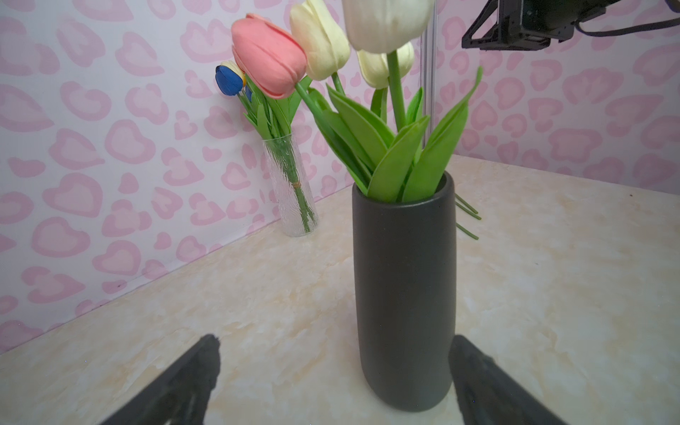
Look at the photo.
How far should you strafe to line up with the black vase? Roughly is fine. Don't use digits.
five centimetres right

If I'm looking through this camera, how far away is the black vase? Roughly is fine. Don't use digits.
fifteen centimetres

